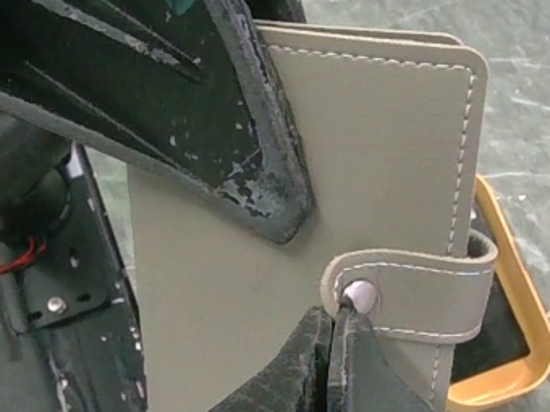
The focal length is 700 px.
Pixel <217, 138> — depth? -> 14.2 centimeters
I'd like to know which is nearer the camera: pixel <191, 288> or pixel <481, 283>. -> Pixel <481, 283>
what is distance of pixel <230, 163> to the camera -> 14.3 centimeters
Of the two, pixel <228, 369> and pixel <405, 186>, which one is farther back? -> Pixel <228, 369>
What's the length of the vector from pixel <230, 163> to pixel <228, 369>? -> 5.4 centimeters
